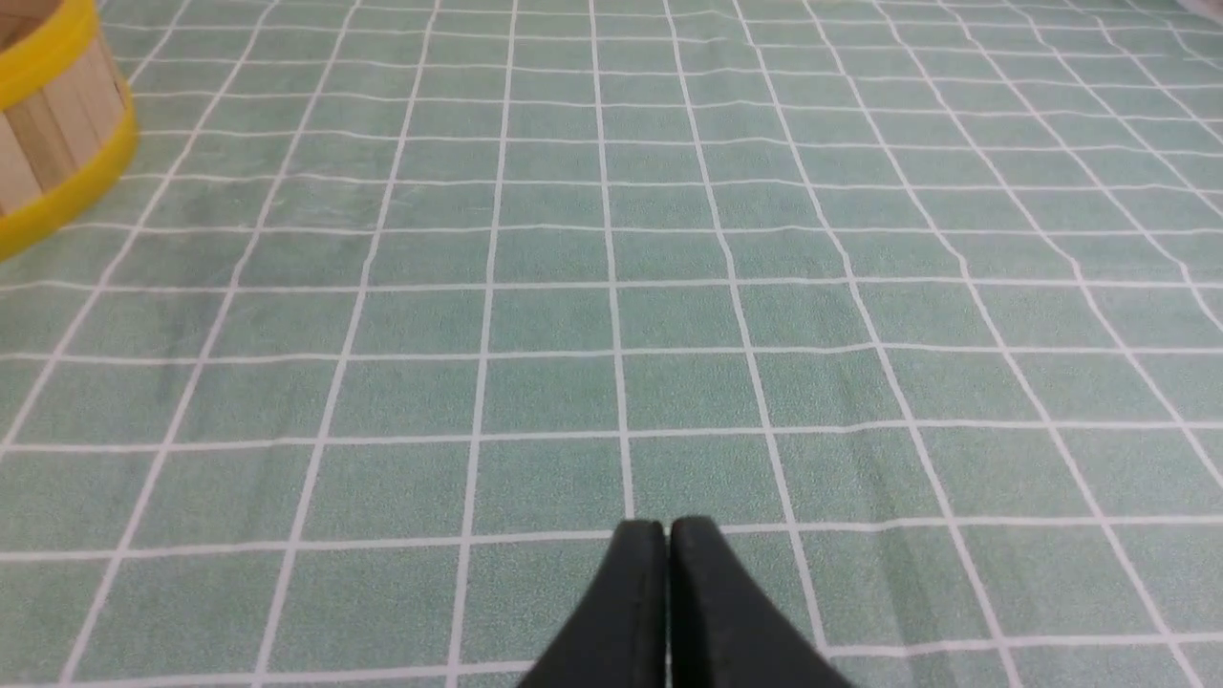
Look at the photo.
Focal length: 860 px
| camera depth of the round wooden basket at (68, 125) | 35.3 centimeters |
